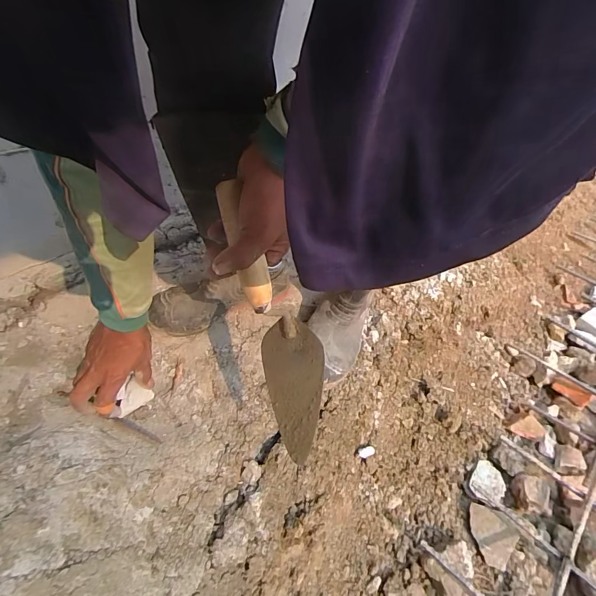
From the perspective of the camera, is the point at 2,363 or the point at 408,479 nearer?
the point at 2,363

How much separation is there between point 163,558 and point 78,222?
423mm

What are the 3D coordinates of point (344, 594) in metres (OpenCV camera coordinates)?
(0.077, 0.497, 0.613)

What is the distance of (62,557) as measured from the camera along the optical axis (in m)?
0.425

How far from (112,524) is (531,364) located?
3.188 ft

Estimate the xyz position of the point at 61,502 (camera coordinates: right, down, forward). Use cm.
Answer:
(-29.8, 25.8, 46.0)

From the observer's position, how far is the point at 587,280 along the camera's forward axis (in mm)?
1216

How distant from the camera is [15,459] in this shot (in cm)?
49.5

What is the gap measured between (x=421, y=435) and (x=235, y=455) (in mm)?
413

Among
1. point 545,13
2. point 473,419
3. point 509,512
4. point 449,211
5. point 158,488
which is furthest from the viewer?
point 473,419

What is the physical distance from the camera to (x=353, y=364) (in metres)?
0.656

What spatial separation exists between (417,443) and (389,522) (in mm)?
158

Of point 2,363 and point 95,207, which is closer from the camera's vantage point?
point 95,207

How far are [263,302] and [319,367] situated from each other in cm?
9.1

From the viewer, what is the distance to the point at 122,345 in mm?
533

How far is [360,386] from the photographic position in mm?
655

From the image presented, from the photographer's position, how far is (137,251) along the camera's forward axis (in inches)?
18.05

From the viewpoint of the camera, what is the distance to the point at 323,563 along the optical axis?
2.057 ft

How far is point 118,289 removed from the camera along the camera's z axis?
475mm

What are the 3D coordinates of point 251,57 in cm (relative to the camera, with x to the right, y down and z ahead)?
(-6.0, -31.1, 47.2)

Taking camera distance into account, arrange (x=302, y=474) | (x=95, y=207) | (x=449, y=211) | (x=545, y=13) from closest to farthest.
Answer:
(x=545, y=13) < (x=449, y=211) < (x=95, y=207) < (x=302, y=474)

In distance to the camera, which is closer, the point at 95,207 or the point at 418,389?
the point at 95,207

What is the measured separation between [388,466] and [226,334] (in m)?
0.410
